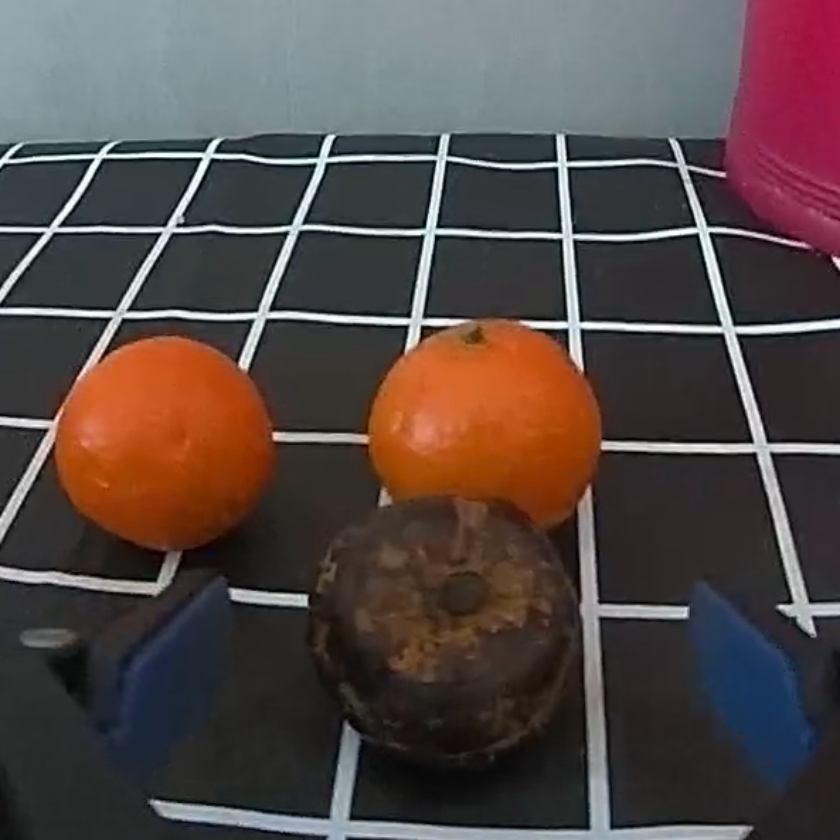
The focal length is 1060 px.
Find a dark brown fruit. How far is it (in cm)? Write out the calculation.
Position in the image: (445, 622)
Opposite edges: (309, 631), (580, 631)
Apparent size = 580 - 309 = 271 px
Real size: about 4.0 cm
Distance = focal length * real size / apparent size = 1060 * 4.0 / 271 = 15.6 cm
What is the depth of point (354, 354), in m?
0.248
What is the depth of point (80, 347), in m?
0.249
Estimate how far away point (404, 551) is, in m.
0.156
